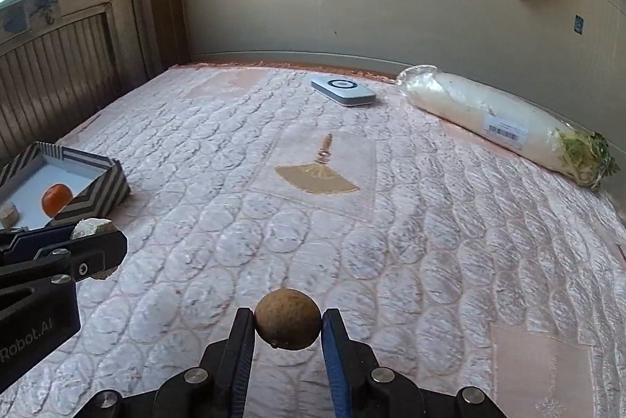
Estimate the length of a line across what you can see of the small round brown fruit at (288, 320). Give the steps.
Physical size ≈ 2.5 cm
Endpoints: (288, 288), (288, 349)
Size in the image = 349 − 288 = 61 px
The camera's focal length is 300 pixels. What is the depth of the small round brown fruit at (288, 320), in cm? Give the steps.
Distance = focal length × physical size ÷ size in the image = 300 × 2.5 ÷ 61 = 12.3 cm
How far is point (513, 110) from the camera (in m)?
0.26
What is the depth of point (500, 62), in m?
0.47
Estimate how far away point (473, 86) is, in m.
0.28
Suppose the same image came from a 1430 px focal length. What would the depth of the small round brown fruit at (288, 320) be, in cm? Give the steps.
Distance = focal length × physical size ÷ size in the image = 1430 × 2.5 ÷ 61 = 58.6 cm
